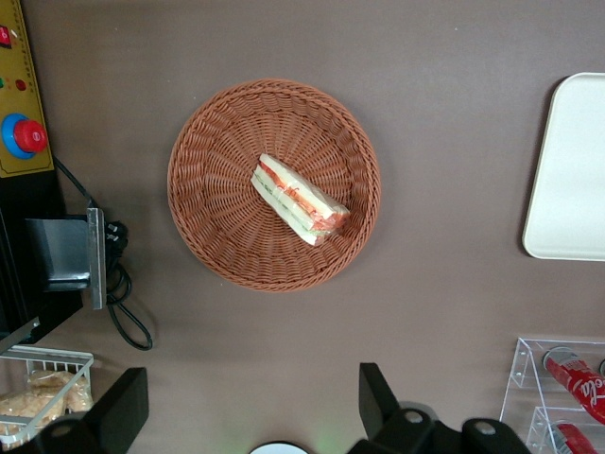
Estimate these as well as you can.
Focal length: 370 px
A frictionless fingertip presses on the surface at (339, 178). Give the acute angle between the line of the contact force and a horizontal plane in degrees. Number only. 88
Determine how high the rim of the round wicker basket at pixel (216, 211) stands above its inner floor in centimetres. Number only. 5
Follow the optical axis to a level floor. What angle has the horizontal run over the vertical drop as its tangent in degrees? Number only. 15
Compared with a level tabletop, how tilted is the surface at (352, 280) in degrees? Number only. 0
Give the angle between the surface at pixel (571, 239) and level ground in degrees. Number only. 1
